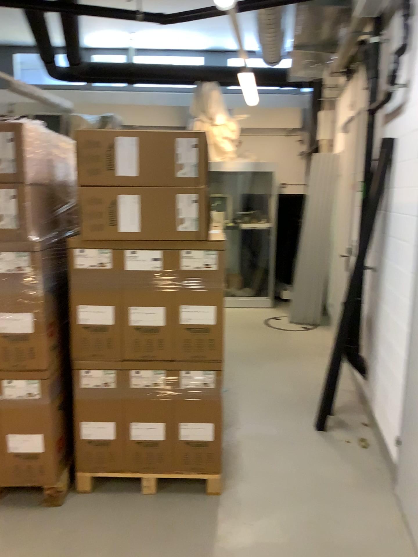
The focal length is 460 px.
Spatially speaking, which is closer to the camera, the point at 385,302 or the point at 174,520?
the point at 174,520

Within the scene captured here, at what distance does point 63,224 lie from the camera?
7.62ft

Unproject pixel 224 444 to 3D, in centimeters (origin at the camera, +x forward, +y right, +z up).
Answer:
(295, 10, -109)

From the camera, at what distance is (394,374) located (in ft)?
8.75

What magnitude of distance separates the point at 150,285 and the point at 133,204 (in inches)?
15.7

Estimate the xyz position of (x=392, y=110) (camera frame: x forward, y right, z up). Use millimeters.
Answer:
(2650, 1052, 925)

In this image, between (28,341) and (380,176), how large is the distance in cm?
249

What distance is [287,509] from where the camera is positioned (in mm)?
2371

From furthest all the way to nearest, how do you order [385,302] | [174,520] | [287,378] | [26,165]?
1. [287,378]
2. [385,302]
3. [174,520]
4. [26,165]

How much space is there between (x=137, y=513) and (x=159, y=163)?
1737 mm

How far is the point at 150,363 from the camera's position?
92.7 inches

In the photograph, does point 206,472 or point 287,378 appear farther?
point 287,378

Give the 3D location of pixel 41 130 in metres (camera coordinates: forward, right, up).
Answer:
(2.23, -0.80, 0.68)

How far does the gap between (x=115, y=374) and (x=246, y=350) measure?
2.48 metres

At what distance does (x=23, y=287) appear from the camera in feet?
7.07

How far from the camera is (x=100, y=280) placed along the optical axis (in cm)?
229

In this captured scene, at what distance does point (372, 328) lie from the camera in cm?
332

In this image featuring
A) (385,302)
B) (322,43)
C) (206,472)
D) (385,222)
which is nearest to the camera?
(206,472)

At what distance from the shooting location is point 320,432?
3086 mm

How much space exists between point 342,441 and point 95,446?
1.57 metres

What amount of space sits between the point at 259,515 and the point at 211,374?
741 millimetres

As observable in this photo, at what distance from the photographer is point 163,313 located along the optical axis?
7.58 ft

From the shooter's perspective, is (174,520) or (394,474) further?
(394,474)
